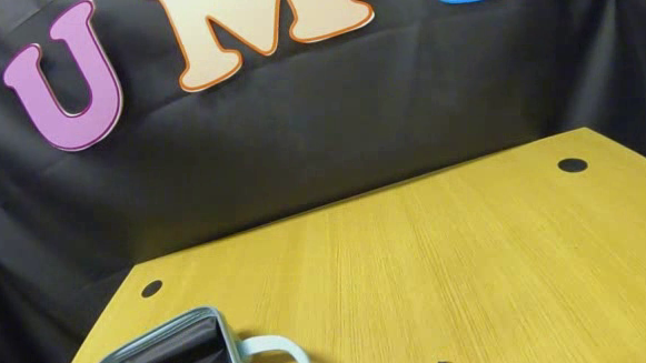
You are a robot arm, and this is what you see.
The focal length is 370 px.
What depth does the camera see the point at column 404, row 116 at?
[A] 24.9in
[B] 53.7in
A
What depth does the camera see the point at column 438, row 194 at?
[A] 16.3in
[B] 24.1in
B
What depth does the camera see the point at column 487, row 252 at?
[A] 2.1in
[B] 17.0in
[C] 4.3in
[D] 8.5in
B
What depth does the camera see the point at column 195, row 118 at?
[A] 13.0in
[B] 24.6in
B
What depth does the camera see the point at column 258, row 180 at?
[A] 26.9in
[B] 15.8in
A
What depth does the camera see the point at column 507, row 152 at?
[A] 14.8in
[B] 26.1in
B
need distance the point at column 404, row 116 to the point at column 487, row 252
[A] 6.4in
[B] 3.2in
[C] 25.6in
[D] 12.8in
D
